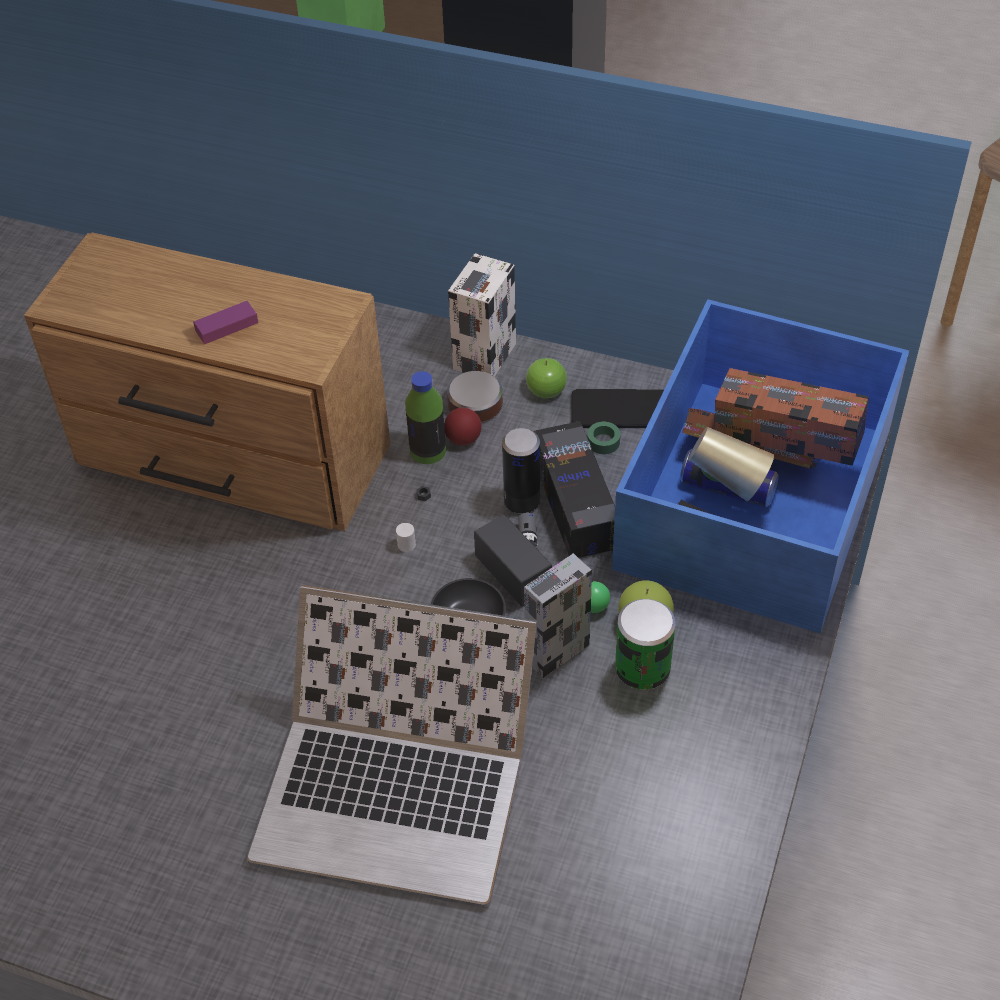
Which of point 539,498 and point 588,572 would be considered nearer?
point 588,572

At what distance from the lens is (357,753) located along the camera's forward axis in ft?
6.520

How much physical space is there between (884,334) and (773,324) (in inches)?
15.65

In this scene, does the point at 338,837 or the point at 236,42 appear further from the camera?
the point at 236,42

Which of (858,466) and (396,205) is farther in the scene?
(396,205)

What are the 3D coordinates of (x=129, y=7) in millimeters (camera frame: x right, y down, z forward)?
(-625, -831, 2617)

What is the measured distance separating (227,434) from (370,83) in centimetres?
74.8

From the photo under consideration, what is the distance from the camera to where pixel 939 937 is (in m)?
2.601

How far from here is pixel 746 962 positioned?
1.809 m

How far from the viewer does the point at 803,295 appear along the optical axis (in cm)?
257.9

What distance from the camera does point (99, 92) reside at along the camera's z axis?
278.8 cm

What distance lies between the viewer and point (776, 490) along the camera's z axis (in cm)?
226.8

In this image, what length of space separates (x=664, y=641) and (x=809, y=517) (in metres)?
0.382

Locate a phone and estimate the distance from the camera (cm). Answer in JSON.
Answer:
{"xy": [614, 406], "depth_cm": 237.8}

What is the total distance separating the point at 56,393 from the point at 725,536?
96.2cm

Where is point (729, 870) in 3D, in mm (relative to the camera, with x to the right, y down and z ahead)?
(279, 450, 1885)

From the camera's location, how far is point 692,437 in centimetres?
234.0

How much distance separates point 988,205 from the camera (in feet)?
12.525

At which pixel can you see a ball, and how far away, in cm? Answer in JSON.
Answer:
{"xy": [462, 426], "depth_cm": 230.2}
